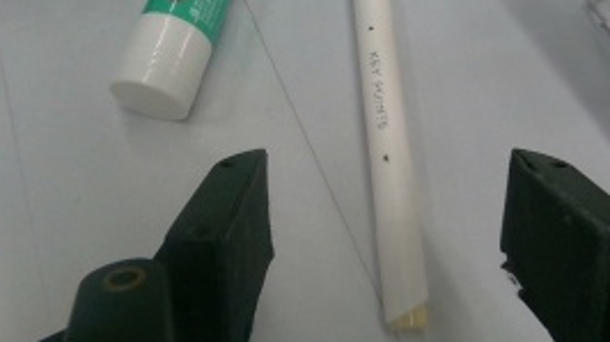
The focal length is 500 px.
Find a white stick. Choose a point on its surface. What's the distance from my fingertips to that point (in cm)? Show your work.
Where the fingertips would meet: at (382, 188), depth ≈ 11.2 cm
White stick: at (393, 180), depth ≈ 14.6 cm
Ahead = object depth - fingertip depth = 14.6 - 11.2 = 3.4 cm
Right of the fingertips ≈ 0.6 cm
Down from the fingertips ≈ -0.1 cm
Total distance = √(ahead² + right² + down²) = √(3.4² + 0.6² + (-0.1)²) = 3.5 cm
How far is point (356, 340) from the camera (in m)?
0.141
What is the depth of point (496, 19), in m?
0.180
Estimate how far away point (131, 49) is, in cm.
15.3
